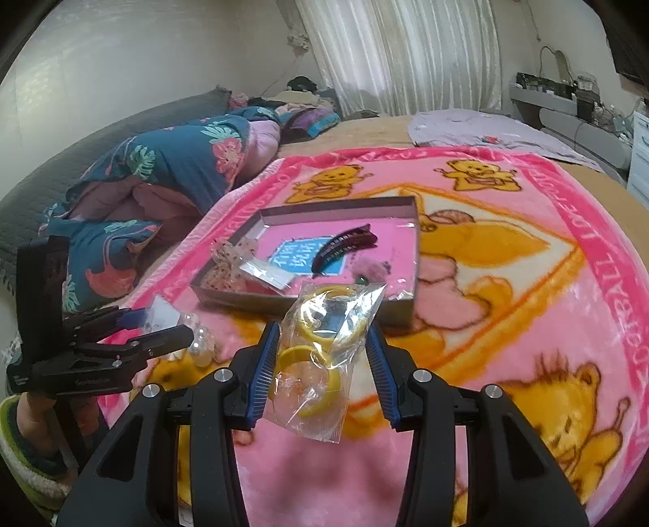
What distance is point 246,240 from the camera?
14.44 inches

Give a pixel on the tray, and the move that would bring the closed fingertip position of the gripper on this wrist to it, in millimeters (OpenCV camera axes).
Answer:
(227,296), offset (-120, 1, 169)

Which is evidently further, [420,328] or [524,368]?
[420,328]

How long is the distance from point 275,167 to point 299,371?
762mm

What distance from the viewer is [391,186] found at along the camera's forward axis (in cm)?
50.3

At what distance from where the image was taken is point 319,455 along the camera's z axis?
0.153m

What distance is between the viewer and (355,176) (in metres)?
0.600

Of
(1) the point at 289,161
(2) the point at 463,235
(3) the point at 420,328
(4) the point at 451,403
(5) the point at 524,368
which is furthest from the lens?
(1) the point at 289,161

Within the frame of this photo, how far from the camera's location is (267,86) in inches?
89.07

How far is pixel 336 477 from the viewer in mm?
136

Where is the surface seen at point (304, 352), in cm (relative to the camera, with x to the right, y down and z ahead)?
(-0.8, 4.2, 11.7)

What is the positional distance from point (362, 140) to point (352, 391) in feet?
3.329

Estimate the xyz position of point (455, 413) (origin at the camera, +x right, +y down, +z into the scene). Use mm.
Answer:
(44, 48, 62)

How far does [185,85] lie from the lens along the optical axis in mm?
1451

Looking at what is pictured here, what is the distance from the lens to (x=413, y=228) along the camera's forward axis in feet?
1.196

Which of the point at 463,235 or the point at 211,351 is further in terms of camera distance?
the point at 463,235

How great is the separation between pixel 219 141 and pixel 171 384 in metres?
0.634

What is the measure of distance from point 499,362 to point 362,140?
1.009m
